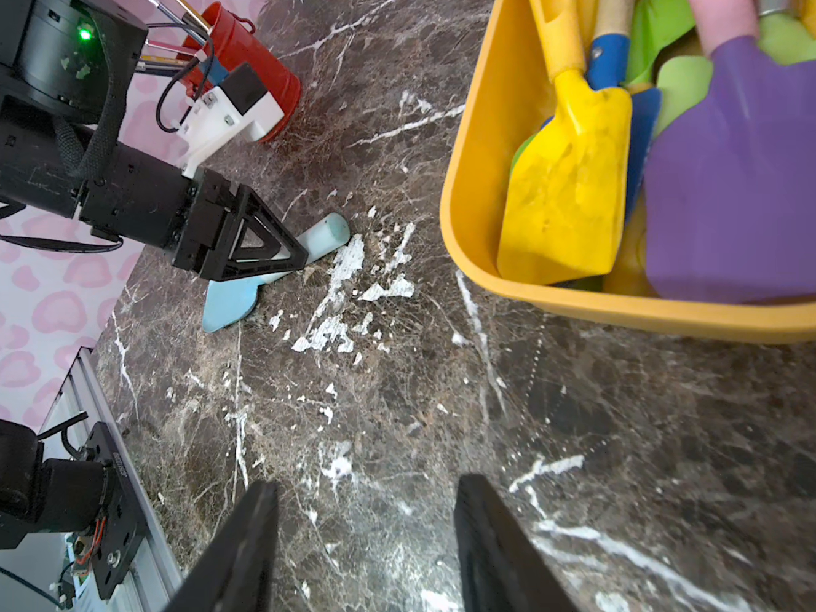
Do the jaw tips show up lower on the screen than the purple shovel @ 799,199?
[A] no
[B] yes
[B]
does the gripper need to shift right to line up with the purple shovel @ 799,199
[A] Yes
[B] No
[A]
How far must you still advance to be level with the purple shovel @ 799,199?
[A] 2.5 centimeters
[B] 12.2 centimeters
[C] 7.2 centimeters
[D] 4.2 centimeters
[C]
